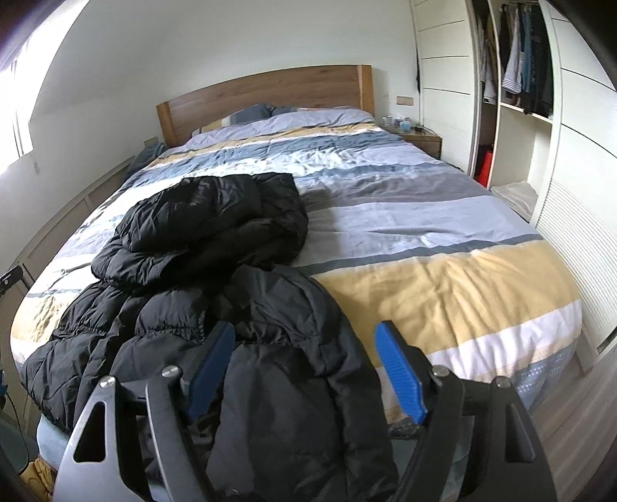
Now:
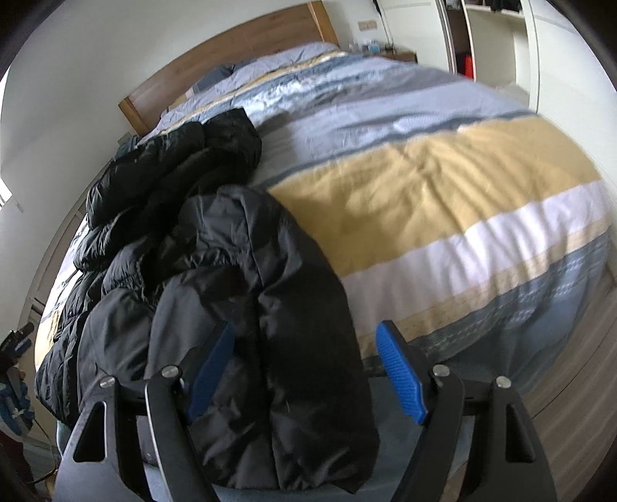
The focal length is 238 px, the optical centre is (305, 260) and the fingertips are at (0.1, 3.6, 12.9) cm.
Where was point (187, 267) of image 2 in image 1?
[250, 337]
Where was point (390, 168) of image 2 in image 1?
[414, 283]
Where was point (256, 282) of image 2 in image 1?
[323, 369]
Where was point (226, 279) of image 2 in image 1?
[295, 360]
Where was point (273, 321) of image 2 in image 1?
[346, 402]
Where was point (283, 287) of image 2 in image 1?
[348, 379]
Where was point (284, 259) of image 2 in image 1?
[344, 356]
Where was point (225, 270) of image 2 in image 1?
[294, 352]
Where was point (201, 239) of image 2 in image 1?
[258, 311]
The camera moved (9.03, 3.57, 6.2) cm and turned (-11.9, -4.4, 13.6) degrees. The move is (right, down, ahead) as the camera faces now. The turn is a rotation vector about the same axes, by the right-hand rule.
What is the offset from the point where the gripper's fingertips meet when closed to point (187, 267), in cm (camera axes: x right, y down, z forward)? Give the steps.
Match in image 1: (250, 337)
Lens distortion: too large to triangulate
Depth by eye ≈ 22.1 cm
Right of the camera ≈ -11.9 cm
Down from the camera ≈ 0.7 cm
From the fingertips = (right, down, depth) - fingertips = (-11.9, 0.7, 22.1) - (0.1, 3.6, 12.9) = (-12.0, -2.9, 9.2) cm
Between the fingers? no
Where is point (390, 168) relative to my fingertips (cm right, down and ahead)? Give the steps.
Match in image 1: (414, 283)
Lens distortion: too large to triangulate
Depth by eye ≈ 26.8 cm
Right of the camera ≈ 10.7 cm
Down from the camera ≈ -11.5 cm
From the fingertips = (right, down, depth) - fingertips = (10.7, -11.5, 26.8) - (0.1, 3.6, 12.9) = (10.6, -15.1, 13.9) cm
Between the fingers? no
